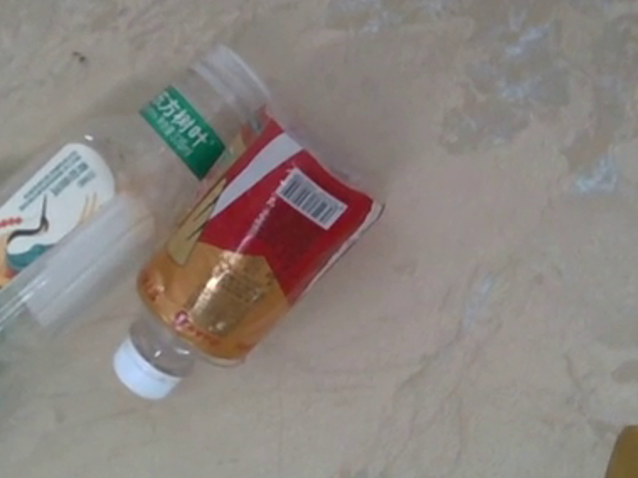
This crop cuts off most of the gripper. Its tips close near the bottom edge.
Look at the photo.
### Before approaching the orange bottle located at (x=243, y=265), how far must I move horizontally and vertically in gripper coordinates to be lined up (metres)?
0.013 left; 0.053 down

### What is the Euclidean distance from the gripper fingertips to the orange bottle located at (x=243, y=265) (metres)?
0.152

